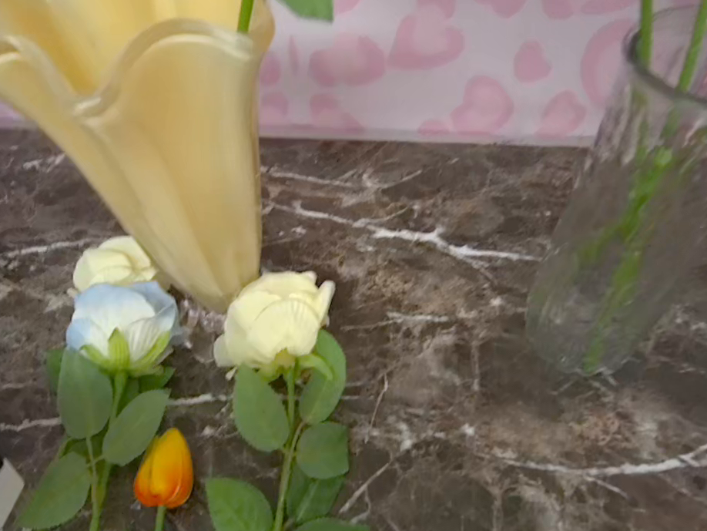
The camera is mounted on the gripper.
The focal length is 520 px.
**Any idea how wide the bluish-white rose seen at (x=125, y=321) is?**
7.0 cm.

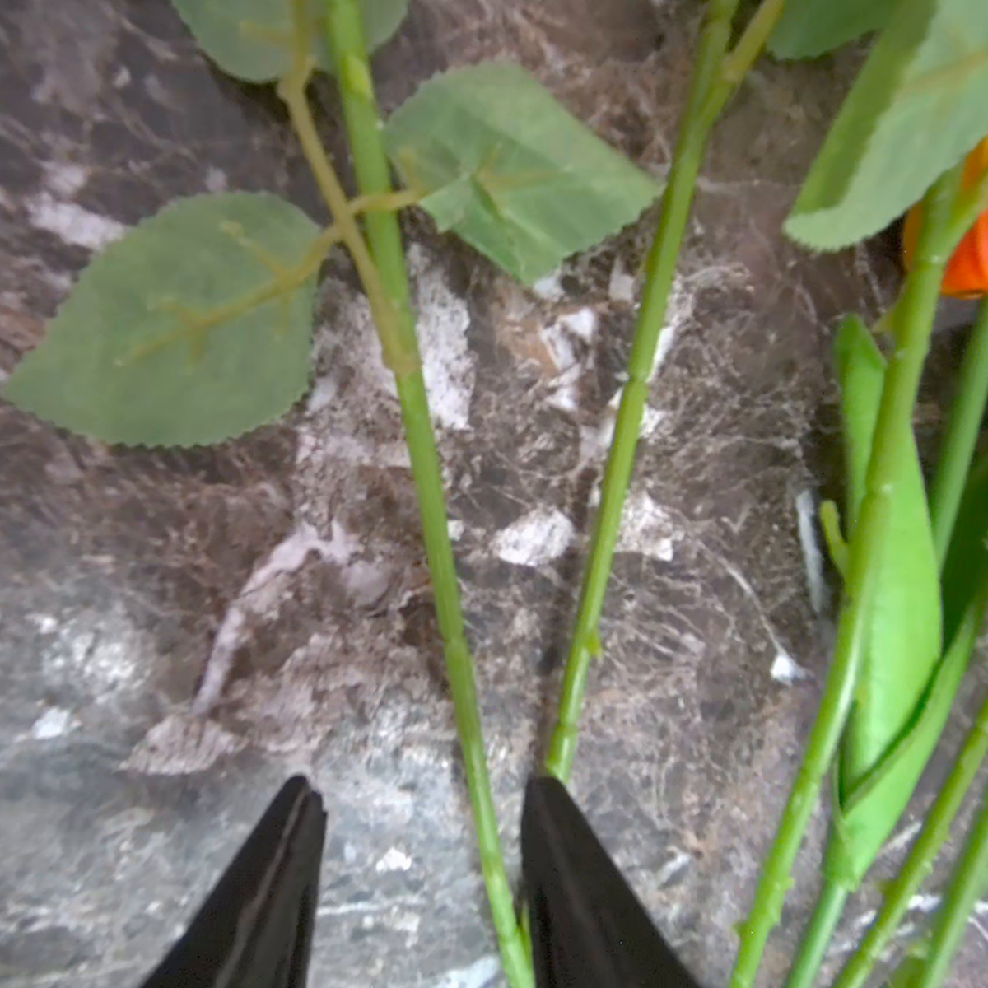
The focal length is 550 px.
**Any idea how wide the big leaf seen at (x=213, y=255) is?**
3.8 cm.

